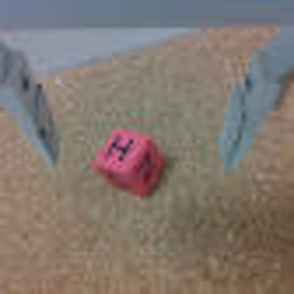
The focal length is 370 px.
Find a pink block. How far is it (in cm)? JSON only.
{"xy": [127, 159], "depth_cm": 26.0}
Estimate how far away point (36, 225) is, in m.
0.30
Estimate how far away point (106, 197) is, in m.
0.29
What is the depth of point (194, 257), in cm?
23.7
